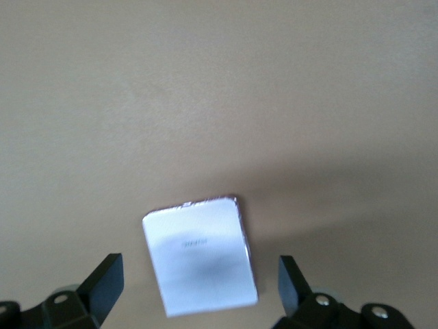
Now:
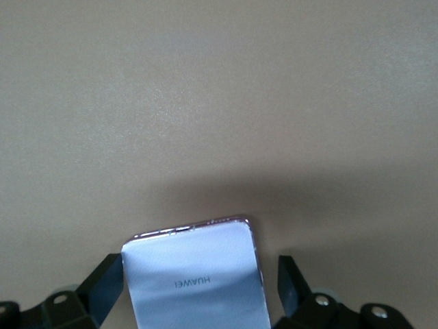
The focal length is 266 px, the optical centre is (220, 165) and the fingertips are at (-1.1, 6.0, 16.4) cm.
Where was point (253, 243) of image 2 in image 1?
[238, 215]
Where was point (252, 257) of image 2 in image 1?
[237, 225]
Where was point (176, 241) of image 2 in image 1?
[181, 213]
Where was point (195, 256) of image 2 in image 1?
[195, 224]
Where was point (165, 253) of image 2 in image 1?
[174, 222]
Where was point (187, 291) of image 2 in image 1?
[192, 251]
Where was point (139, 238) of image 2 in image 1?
[155, 212]
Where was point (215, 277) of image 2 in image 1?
[210, 239]
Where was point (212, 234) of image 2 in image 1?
[207, 208]
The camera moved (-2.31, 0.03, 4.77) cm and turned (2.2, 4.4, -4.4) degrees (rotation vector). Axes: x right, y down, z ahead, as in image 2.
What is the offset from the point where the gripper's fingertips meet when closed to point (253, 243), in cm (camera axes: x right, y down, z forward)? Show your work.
Same point in image 1: (238, 215)
Lens distortion: small
With the camera's turn undone = (238, 215) rotated by (-2.2, -4.4, 4.4) degrees = (213, 226)
Parallax in x = 213 - 253 = -40 px
Pixels from centre = 213 - 220 = -7 px
Depth = (focal length · move right - pixels from centre · move ahead) / parallax = (266 · (-2.31) - (-7) · 4.77) / (-40) = (-614.46 - (-33.39)) / (-40) = -581.07 / (-40) = 14.5 cm
Right of the camera = (x - centre x) · depth / focal length = (253 - 220) · 14.5 / 266 = 1.8 cm
Down from the camera = (y - centre y) · depth / focal length = (243 - 165) · 14.5 / 266 = 4.3 cm
From the fingertips = (right, down, depth) - fingertips = (1.8, 4.3, 14.5) - (-1.1, 6.0, 16.4) = (2.9, -1.7, -1.9) cm
Would closing now pinch that exact spot? no
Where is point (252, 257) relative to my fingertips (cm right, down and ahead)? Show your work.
Same point in image 1: (237, 225)
Lens distortion: small
With the camera's turn undone = (237, 225) rotated by (-2.2, -4.4, 4.4) degrees = (212, 236)
Parallax in x = 212 - 252 = -40 px
Pixels from centre = 212 - 220 = -8 px
Depth = (focal length · move right - pixels from centre · move ahead) / parallax = (266 · (-2.31) - (-8) · 4.77) / (-40) = (-614.46 - (-38.16)) / (-40) = -576.3 / (-40) = 14.4 cm
Right of the camera = (x - centre x) · depth / focal length = (252 - 220) · 14.4 / 266 = 1.7 cm
Down from the camera = (y - centre y) · depth / focal length = (257 - 165) · 14.4 / 266 = 5.0 cm
From the fingertips = (right, down, depth) - fingertips = (1.7, 5.0, 14.4) - (-1.1, 6.0, 16.4) = (2.8, -1.0, -2.0) cm
Would closing now pinch that exact spot? maybe
